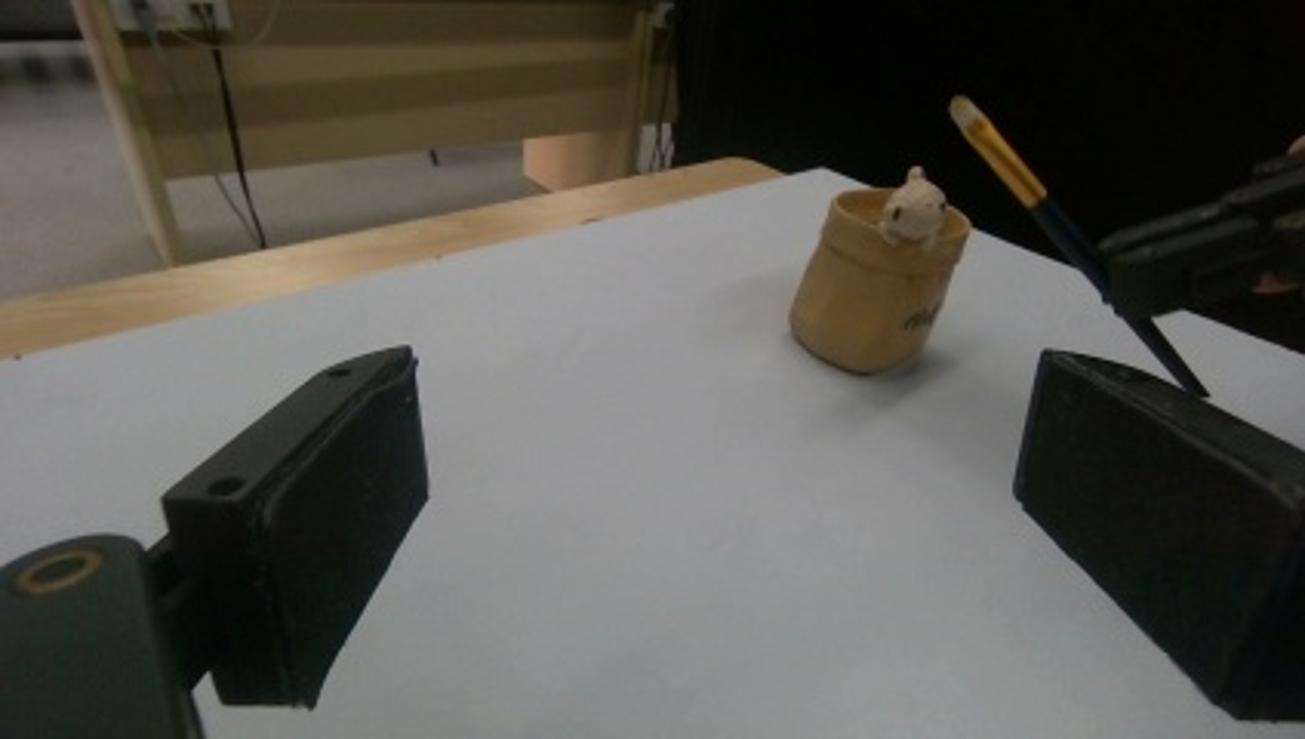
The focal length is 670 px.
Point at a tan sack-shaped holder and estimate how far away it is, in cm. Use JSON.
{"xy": [866, 303], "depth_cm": 33.5}
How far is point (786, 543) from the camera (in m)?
0.255
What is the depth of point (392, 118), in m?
1.506
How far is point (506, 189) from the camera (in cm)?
232.9
